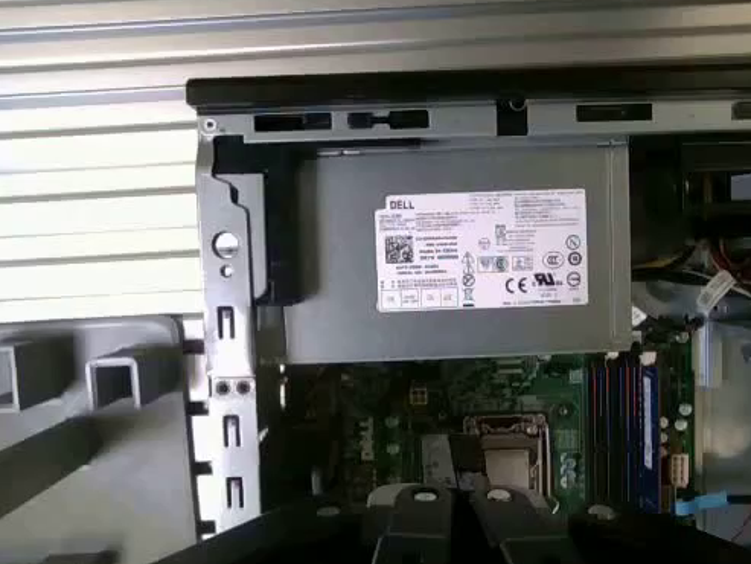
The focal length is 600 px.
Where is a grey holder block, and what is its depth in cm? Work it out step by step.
Position in the image: (41, 363)
Edge pixels: (15, 340), (18, 410)
Size in pixels = sqrt((18 - 15)^2 + (410 - 340)^2) = 70 px
Physical size: about 4.0 cm
Distance from the camera = focal length * physical size / size in pixels = 600 * 4.0 / 70 = 34.3 cm
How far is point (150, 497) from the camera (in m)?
0.381
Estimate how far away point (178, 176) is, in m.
0.371
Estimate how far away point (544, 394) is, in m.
0.372
